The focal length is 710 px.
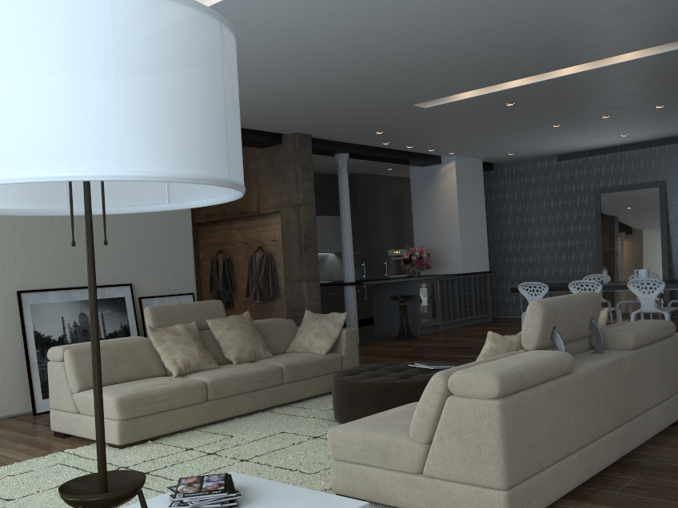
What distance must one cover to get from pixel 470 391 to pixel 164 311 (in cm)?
367

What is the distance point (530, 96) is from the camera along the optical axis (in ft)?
26.5

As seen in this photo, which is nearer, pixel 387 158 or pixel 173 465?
pixel 173 465

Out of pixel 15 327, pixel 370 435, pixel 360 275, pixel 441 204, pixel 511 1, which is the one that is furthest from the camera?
pixel 360 275

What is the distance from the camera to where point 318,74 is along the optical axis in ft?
21.9

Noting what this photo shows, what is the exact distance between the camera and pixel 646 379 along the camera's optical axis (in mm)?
4164

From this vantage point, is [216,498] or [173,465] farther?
[173,465]

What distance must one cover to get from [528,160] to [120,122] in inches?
504

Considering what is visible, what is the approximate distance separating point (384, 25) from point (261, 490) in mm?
3621

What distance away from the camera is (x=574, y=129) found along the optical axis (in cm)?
1044

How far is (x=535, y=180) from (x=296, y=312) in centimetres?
608

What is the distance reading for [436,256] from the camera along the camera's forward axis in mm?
12637

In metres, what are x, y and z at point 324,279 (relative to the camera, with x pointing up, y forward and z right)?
(-0.50, 14.14, -0.29)

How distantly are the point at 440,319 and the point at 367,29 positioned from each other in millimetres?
7082

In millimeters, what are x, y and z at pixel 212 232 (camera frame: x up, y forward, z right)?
(336, 10871, -1934)

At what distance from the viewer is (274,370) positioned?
5.95m

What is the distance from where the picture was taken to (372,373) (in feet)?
17.6

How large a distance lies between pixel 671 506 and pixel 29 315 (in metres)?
5.59

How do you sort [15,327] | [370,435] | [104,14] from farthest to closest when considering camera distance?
[15,327]
[370,435]
[104,14]

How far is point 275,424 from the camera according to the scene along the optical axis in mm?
5350

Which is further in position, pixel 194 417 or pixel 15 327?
pixel 15 327

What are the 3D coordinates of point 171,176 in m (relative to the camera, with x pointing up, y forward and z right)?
(0.15, 1.34, -0.32)

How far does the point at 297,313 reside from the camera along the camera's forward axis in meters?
9.54
